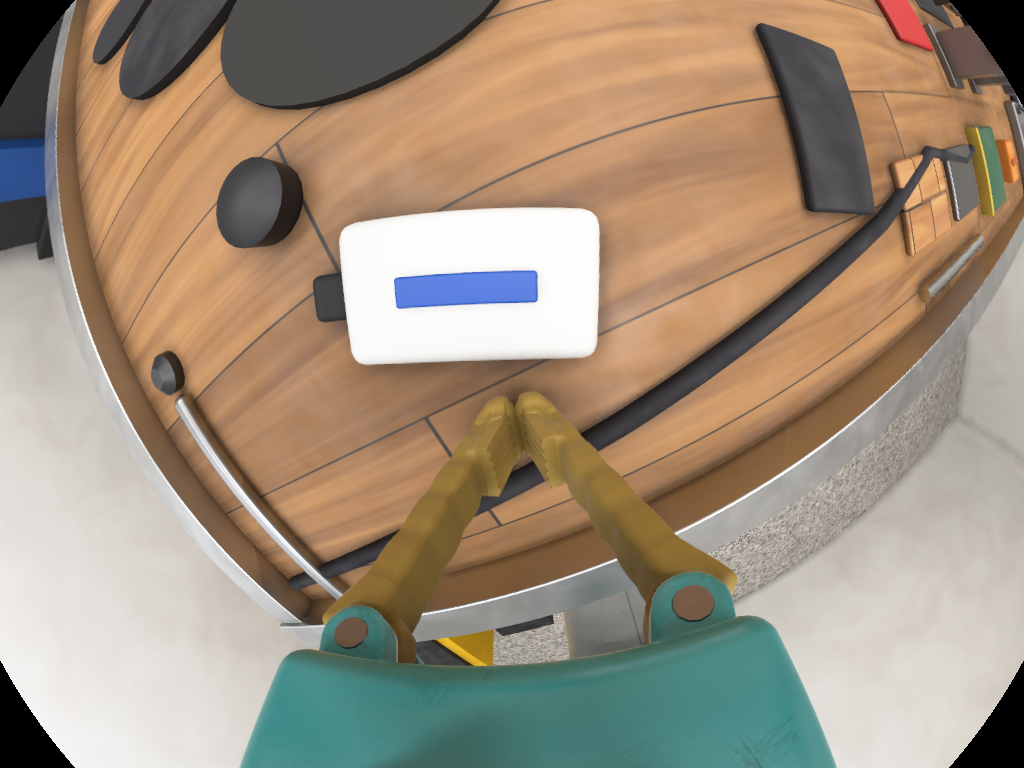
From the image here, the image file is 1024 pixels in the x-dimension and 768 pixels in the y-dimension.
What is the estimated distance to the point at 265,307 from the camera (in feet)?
0.533

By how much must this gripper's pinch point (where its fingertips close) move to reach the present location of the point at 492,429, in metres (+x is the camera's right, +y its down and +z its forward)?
(-0.012, 0.000, -0.028)

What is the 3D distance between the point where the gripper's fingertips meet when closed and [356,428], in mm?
96

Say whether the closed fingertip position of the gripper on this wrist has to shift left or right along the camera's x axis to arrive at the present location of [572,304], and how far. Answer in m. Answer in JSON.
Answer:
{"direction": "right", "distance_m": 0.023}

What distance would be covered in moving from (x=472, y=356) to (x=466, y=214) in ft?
0.208

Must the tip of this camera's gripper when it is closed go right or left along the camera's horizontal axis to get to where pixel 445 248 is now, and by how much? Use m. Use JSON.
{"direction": "left", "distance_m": 0.032}

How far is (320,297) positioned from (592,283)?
0.129 metres

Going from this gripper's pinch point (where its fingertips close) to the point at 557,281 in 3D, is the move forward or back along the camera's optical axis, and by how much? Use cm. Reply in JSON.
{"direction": "back", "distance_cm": 3.1}

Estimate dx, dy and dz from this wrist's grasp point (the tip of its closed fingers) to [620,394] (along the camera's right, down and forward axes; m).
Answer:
(0.055, -0.014, 0.008)

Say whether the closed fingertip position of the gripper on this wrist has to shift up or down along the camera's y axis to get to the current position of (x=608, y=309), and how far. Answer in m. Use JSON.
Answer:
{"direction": "up", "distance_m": 0.056}

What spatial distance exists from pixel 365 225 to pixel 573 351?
111mm

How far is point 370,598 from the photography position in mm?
74

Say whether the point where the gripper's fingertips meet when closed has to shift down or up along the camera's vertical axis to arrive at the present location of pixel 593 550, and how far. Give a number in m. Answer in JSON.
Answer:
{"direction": "down", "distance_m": 0.086}

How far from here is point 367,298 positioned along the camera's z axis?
0.146 metres

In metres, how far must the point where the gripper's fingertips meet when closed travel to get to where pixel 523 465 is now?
0.037

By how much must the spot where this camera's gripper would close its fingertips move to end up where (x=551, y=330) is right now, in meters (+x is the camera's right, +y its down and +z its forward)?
(0.014, -0.043, -0.023)

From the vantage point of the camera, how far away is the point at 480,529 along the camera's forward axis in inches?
8.62

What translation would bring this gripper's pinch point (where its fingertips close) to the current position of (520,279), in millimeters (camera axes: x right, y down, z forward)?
(0, -63, -34)

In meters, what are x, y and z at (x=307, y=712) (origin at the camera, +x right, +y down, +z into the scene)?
(-0.036, 0.058, 0.034)

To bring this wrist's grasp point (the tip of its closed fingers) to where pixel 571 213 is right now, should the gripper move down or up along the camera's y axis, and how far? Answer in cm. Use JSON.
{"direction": "up", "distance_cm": 9.2}
